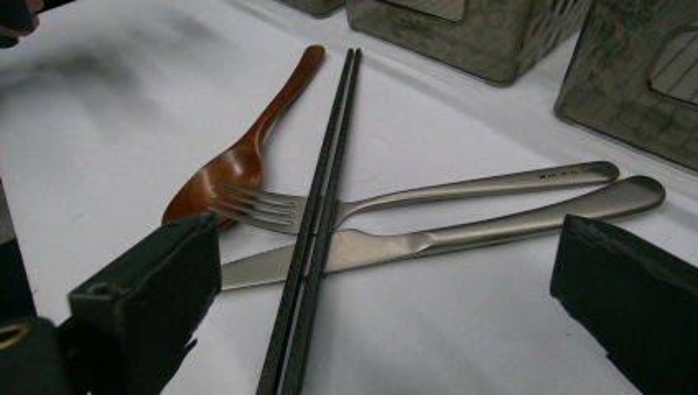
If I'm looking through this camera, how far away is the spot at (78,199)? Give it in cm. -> 21.4 cm
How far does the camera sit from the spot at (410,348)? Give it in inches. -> 5.3 in
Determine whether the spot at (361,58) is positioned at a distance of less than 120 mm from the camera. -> no
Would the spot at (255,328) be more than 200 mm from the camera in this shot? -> no
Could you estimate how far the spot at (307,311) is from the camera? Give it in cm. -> 14.5 cm
